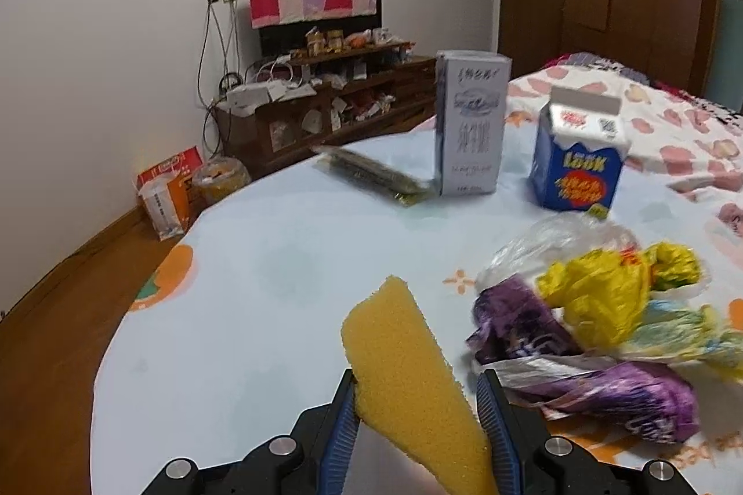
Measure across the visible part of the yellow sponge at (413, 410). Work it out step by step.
Physical span ≈ 2.8 cm
Edge pixels: (377, 430), (460, 386)
Span in the image = √((460 - 377)² + (430 - 386)²) = 94 px
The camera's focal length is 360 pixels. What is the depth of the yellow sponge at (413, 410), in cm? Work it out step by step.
Distance from the camera = focal length · physical span / span in the image = 360 · 2.8 / 94 = 10.7 cm
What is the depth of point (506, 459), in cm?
7.8
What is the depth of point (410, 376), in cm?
10.5
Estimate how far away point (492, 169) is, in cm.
30.8
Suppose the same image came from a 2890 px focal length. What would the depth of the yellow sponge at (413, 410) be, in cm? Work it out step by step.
Distance from the camera = focal length · physical span / span in the image = 2890 · 2.8 / 94 = 86.1 cm
